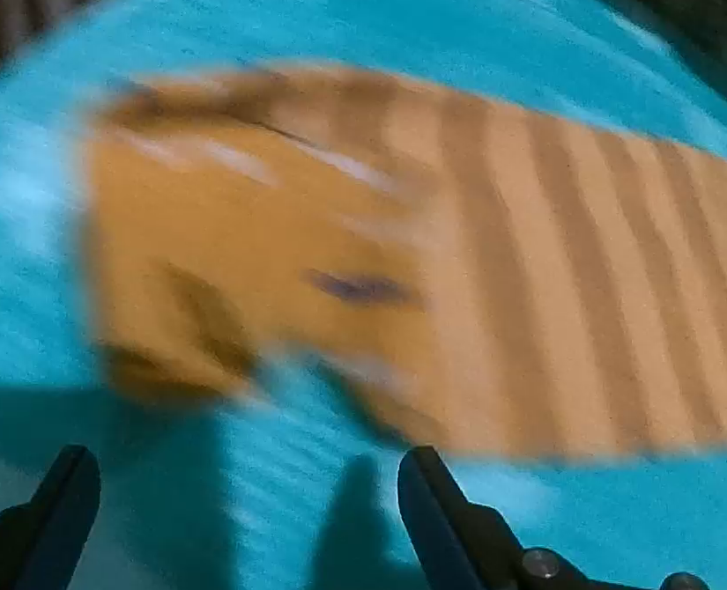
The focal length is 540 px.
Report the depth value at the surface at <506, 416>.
19.8 centimeters
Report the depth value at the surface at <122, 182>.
19.1 centimeters
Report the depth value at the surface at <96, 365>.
16.2 centimeters
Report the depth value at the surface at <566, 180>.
25.4 centimeters
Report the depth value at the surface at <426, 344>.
19.8 centimeters
